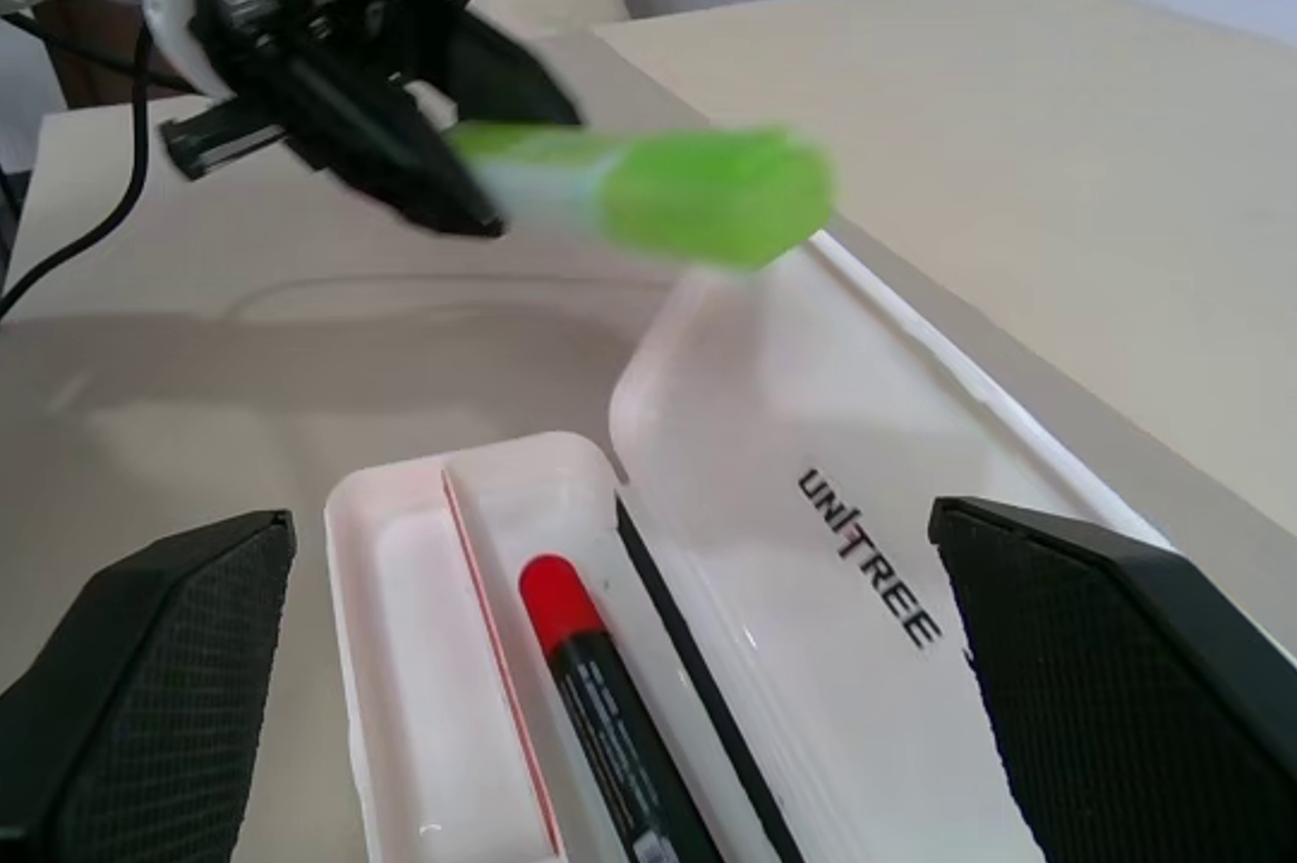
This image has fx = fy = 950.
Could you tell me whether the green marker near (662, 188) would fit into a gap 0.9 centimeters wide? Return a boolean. False
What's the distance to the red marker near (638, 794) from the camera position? 20.1 centimeters
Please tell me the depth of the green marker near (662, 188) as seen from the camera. 16.6 centimeters
